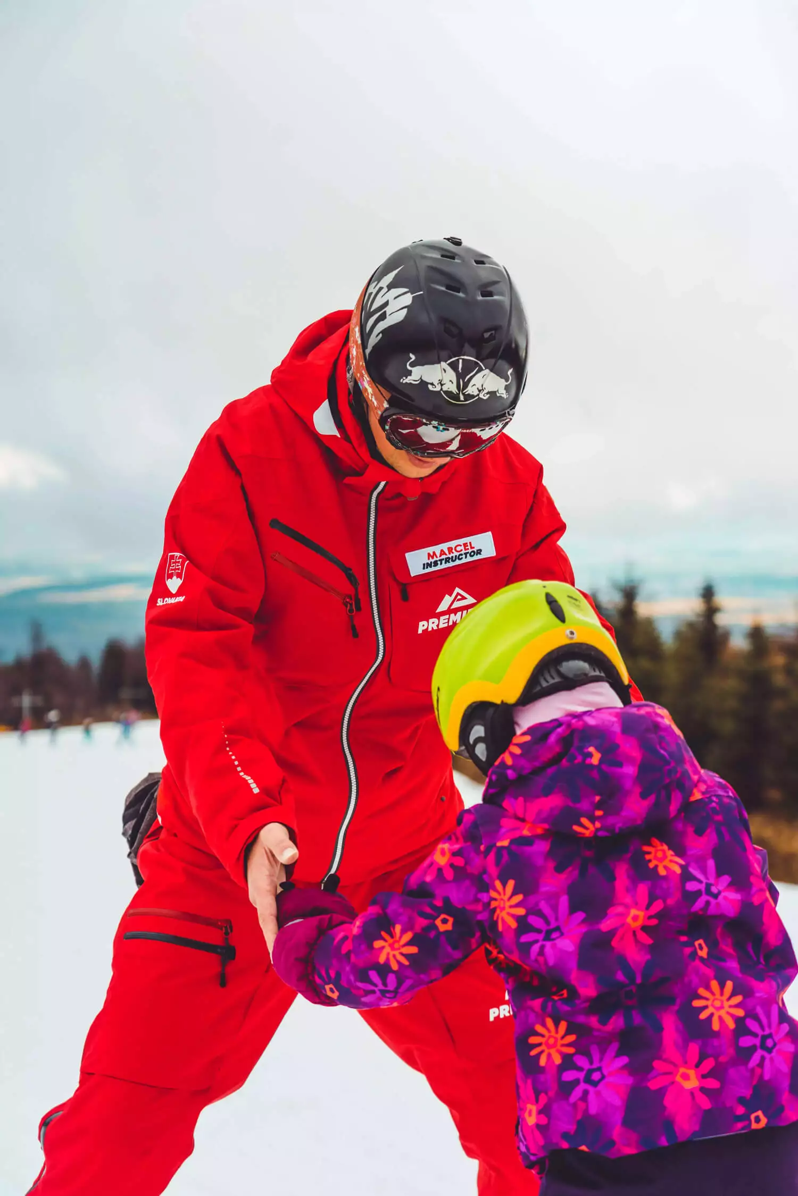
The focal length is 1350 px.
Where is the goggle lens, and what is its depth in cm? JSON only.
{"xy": [439, 436], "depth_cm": 173.6}
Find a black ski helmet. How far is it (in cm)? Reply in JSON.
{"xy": [441, 335], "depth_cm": 171.6}
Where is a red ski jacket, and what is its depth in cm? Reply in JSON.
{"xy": [324, 623], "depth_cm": 182.8}
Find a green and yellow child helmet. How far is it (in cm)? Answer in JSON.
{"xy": [518, 663], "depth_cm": 148.0}
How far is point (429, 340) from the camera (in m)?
1.714
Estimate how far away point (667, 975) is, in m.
1.357
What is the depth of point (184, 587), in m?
1.749
